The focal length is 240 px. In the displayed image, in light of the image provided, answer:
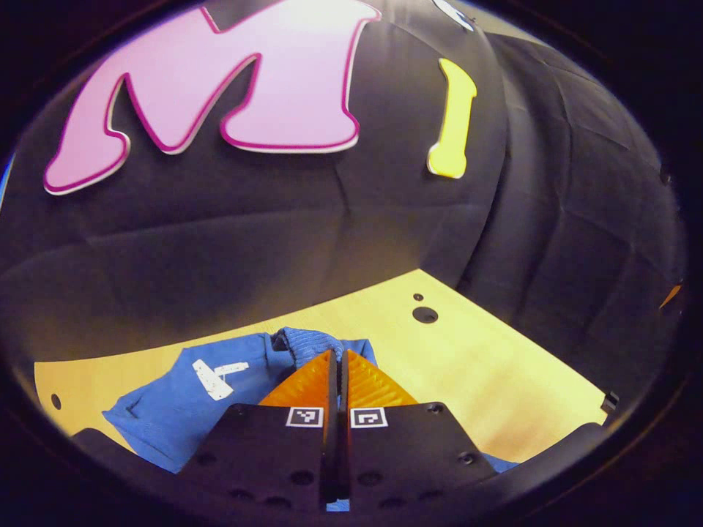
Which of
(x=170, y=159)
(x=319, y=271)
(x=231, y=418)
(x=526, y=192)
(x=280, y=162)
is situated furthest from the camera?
(x=526, y=192)

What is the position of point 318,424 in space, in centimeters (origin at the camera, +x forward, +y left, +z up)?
(6.4, 1.1, -6.4)

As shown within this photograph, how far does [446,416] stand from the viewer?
6.4 cm

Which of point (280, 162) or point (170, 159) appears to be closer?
point (170, 159)

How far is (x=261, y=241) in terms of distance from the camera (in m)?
0.292

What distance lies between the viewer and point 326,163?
0.932 feet

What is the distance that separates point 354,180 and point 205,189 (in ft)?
0.672

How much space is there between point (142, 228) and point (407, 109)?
1.330ft

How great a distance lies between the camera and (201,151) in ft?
0.606

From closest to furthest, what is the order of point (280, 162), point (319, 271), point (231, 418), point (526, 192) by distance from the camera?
point (231, 418) < point (280, 162) < point (319, 271) < point (526, 192)

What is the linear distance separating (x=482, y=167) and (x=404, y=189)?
34.3cm

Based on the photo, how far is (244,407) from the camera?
0.069 meters

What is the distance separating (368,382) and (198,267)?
0.858ft

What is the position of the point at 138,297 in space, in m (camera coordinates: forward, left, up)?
(0.207, 0.278, -0.049)

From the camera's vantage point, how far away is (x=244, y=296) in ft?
1.059

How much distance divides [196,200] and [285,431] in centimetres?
26.0

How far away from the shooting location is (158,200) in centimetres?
18.1

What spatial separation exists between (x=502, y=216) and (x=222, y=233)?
838mm

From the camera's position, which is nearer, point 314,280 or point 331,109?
point 331,109

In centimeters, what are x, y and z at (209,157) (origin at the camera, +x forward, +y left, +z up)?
(19.4, 15.1, 13.3)

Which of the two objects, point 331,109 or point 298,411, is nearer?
point 298,411

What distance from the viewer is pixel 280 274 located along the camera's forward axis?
0.343 metres

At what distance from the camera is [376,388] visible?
0.313 ft
